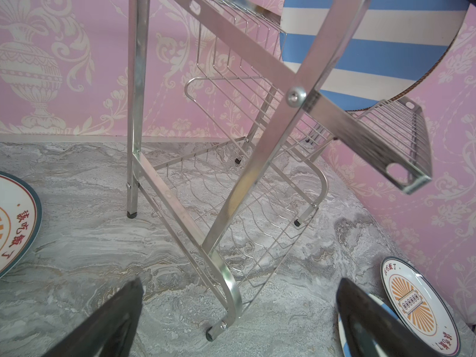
How far does the hand need to go straight ahead to be even with the dish rack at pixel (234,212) (centimetres)?
7.4 cm ahead.
lateral delta fingertips to the dish rack
In centimetres, please.
About 0.4 cm to the left, I think.
